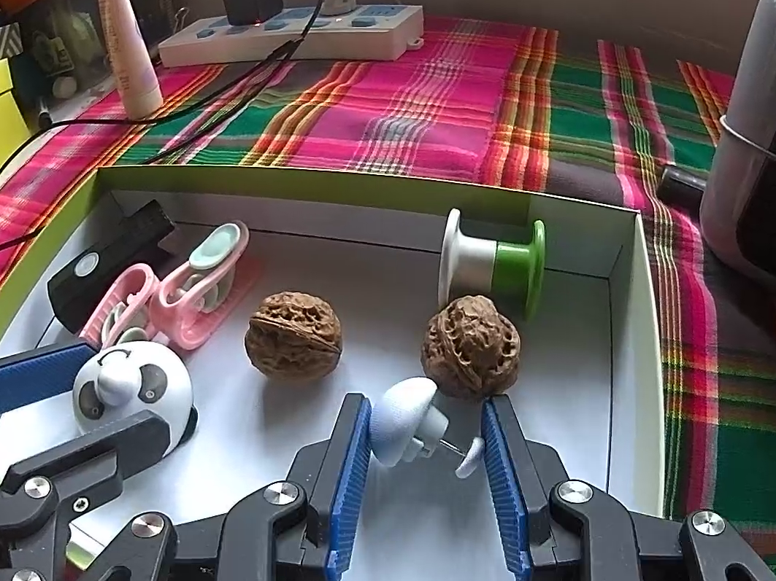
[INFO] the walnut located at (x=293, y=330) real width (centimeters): 2.9
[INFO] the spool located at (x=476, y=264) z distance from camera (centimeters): 13.4
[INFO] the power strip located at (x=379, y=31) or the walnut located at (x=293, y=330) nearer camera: walnut
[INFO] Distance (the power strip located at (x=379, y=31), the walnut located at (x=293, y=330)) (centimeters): 25.6
